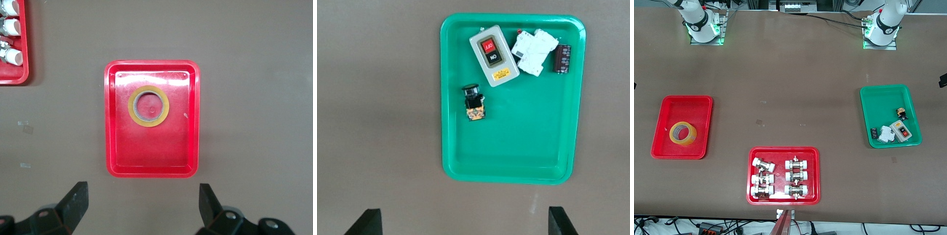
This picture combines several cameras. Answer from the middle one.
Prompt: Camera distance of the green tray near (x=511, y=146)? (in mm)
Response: Looks like 589 mm.

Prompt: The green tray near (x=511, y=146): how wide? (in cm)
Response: 26.5 cm, roughly.

